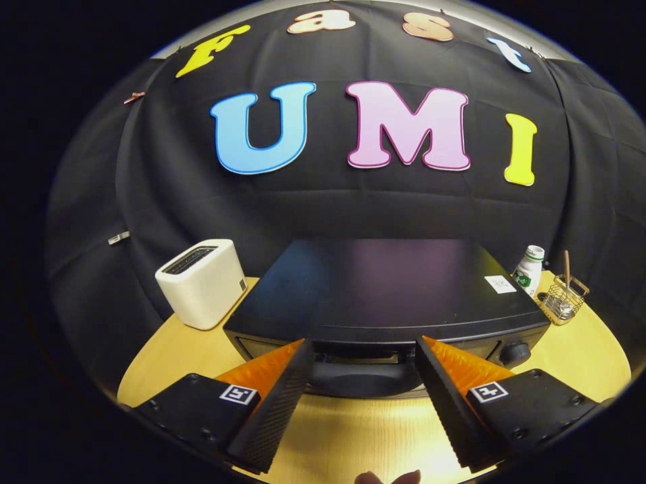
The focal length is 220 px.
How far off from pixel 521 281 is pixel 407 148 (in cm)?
47.8

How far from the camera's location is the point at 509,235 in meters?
0.578

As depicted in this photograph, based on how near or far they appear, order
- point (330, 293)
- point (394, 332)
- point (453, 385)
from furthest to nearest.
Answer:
point (330, 293), point (394, 332), point (453, 385)

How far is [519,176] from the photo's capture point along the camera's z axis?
0.491m

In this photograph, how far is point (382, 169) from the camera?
0.560 metres

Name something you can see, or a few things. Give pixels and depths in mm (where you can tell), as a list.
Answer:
- green label (523,279): 275 mm
- control knob (515,351): 122 mm
- small wire basket (563,300)
- round wooden table (577,349)
- white slot toaster (203,282): 393 mm
- black toaster oven (375,282): 225 mm

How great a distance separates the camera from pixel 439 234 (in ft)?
2.003

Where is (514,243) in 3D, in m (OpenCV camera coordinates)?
(0.691, -0.005, 0.585)

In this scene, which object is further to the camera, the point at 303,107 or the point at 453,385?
the point at 303,107

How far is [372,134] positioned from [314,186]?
23.0 centimetres

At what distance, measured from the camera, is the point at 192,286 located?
36.5 centimetres

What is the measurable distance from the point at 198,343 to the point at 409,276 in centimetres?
43.2

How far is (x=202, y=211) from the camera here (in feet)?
2.090

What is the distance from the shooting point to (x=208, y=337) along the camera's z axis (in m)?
0.379

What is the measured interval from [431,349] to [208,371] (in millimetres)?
385

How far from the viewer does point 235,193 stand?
0.626 meters

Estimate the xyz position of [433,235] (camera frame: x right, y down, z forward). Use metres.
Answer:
(0.334, -0.025, 0.615)

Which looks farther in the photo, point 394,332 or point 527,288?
point 527,288
